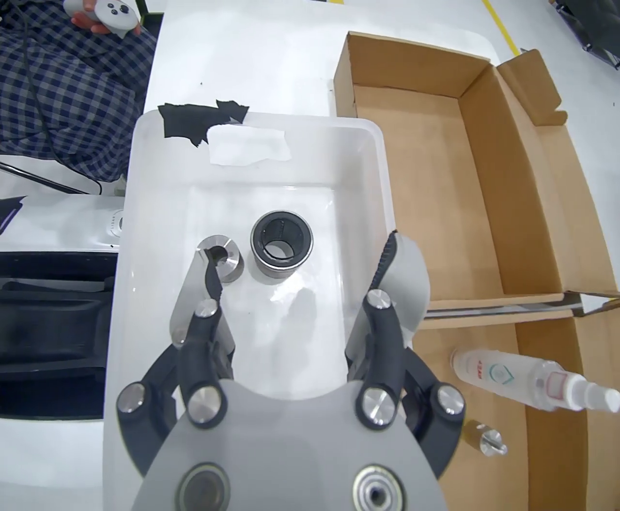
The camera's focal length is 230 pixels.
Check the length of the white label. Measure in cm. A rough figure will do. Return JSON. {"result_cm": 7}
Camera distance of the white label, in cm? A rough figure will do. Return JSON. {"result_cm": 21}
